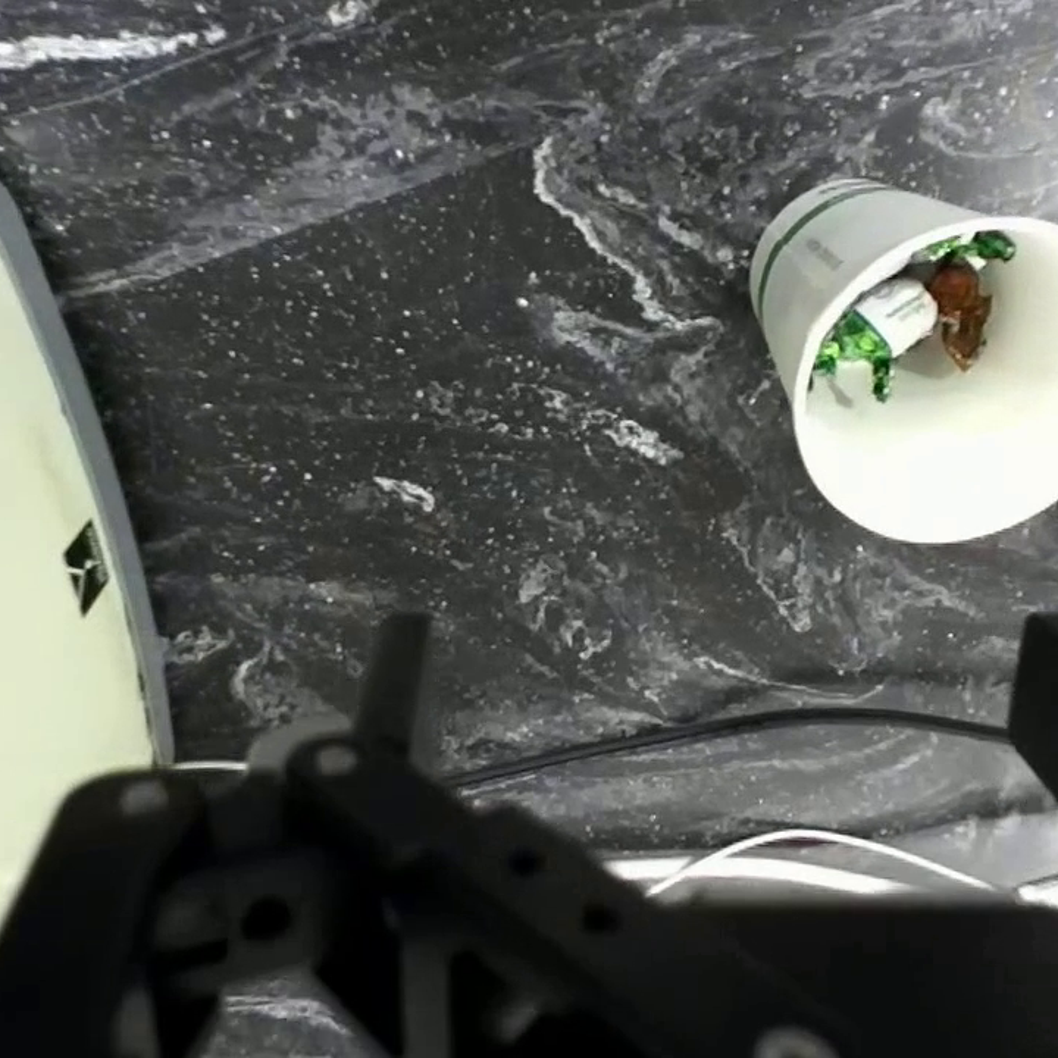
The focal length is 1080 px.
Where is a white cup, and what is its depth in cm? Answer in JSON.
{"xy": [938, 465], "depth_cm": 28.8}
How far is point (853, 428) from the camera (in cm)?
30.2
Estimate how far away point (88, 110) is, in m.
0.32
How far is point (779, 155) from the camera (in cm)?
34.1
